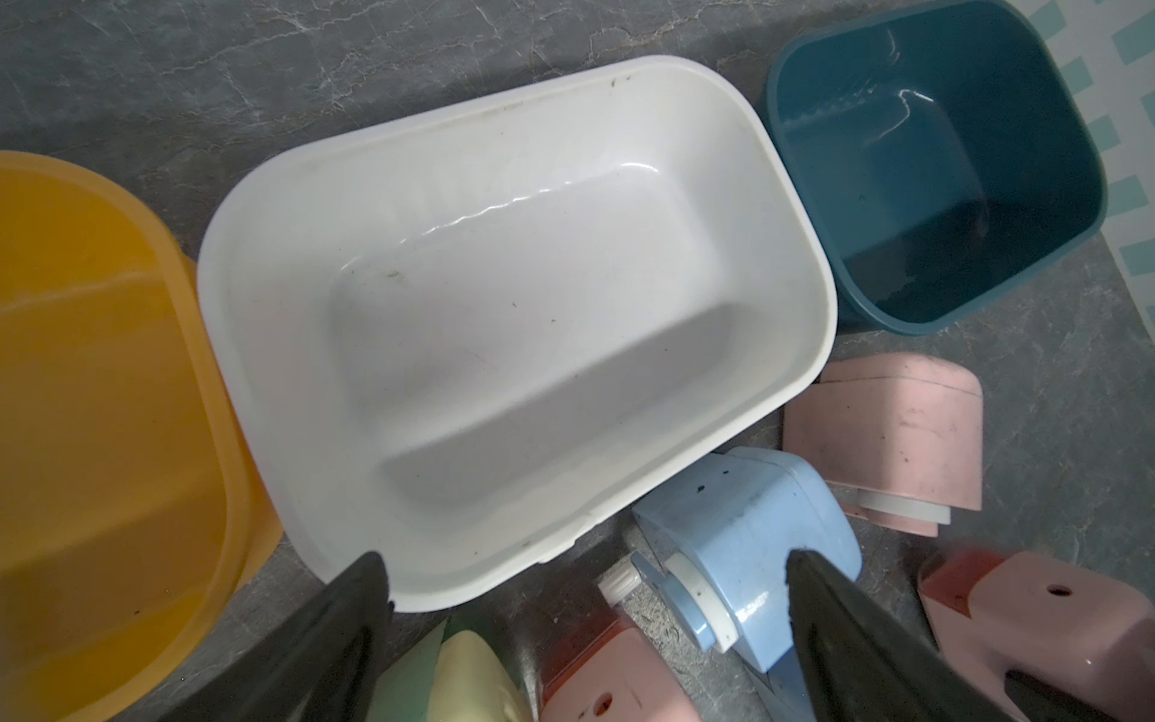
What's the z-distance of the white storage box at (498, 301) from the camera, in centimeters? Around 21.8 centimeters.
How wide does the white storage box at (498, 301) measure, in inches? Probably around 6.4 inches.
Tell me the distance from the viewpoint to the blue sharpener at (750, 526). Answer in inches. The camera is 6.0 inches from the blue sharpener at (750, 526).
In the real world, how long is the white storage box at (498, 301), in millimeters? 244 millimeters.
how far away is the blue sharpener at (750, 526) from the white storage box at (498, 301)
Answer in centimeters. Best guess: 15.4 centimeters.
